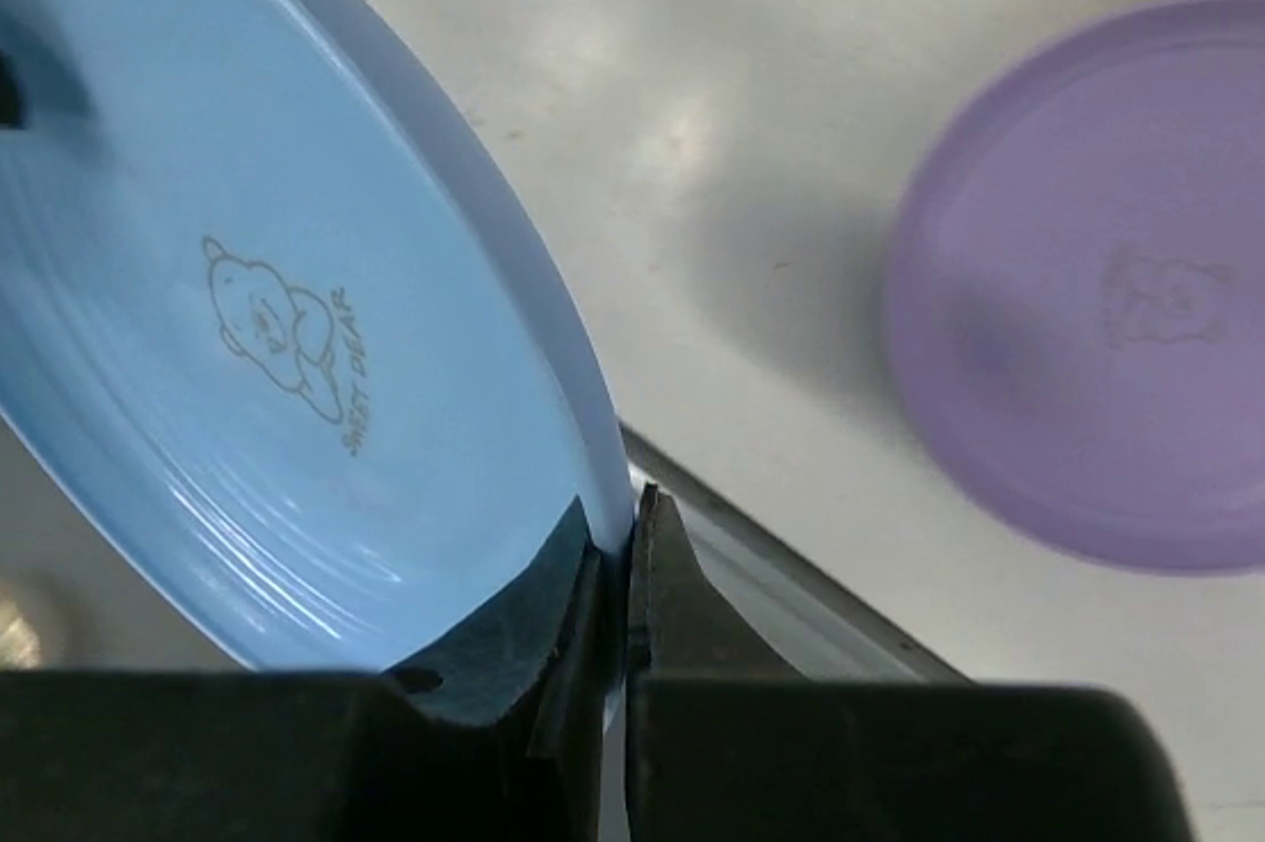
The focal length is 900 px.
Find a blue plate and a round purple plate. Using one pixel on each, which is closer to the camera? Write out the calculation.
Blue plate: pixel (245, 288), depth ≈ 17.4 cm
Round purple plate: pixel (1129, 288), depth ≈ 32.7 cm
Compare the depths: 17.4 < 32.7
Closer to the camera: blue plate
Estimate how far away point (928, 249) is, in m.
0.352
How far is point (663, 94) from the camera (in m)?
0.379
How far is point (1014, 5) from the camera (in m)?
0.315
